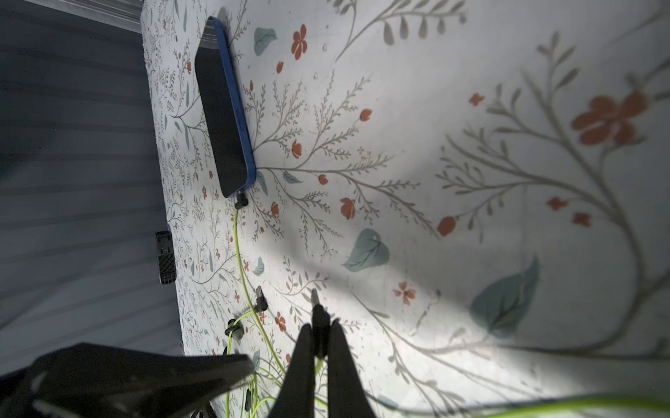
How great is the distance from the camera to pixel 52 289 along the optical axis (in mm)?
451

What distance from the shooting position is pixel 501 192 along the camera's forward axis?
0.081 metres

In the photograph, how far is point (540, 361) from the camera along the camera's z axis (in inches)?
3.09

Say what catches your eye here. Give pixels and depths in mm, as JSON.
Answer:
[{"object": "small black plug", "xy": [320, 335], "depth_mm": 91}, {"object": "blue-rimmed phone", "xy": [225, 119], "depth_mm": 217}]

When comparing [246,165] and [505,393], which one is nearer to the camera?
[505,393]

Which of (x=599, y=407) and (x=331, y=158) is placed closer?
(x=599, y=407)

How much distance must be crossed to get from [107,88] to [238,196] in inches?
20.48

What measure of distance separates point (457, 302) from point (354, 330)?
67 mm

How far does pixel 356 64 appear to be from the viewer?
0.117 meters

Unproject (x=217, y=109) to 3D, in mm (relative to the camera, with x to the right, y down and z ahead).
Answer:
(-104, -86, 227)

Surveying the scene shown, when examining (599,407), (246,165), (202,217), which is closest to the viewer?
(599,407)

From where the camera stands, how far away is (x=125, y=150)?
20.43 inches

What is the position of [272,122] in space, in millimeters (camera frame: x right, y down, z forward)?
(-39, -58, 176)

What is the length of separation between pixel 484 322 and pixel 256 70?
0.205 m

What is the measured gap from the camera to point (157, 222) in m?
0.554

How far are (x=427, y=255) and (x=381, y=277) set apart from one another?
28 mm

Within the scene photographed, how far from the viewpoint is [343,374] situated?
6.9 centimetres

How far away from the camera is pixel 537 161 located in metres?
0.073
